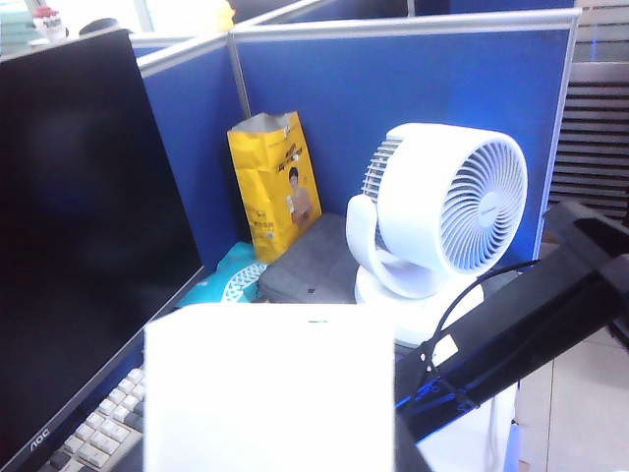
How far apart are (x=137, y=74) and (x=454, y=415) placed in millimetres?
505

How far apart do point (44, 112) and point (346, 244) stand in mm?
567

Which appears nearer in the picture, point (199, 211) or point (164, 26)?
point (199, 211)

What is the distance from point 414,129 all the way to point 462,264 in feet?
0.634

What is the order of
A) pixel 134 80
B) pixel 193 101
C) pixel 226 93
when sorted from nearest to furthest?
1. pixel 134 80
2. pixel 193 101
3. pixel 226 93

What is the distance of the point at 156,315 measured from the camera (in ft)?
2.071

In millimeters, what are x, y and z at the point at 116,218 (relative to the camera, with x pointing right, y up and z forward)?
(-248, 22, 538)

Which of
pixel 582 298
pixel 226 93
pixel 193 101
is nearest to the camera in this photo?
pixel 582 298

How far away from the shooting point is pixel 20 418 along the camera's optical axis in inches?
18.06

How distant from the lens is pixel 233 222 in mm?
980

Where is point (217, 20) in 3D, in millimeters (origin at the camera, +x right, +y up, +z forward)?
(-210, 432, 894)

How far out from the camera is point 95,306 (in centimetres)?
53.0

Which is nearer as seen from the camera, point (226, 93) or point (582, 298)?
point (582, 298)

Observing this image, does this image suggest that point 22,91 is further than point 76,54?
No

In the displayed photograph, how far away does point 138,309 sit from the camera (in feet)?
1.951

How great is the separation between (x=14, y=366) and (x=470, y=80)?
0.724m

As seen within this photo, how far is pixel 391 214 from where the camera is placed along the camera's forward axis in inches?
22.70

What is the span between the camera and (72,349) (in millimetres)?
507

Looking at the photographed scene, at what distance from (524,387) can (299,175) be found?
46.01 inches

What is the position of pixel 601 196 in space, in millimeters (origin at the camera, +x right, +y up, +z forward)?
(1198, 176, 1927)

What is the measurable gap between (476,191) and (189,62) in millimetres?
556

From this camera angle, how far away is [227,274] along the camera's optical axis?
87.1 centimetres

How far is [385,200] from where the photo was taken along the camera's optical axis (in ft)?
1.904
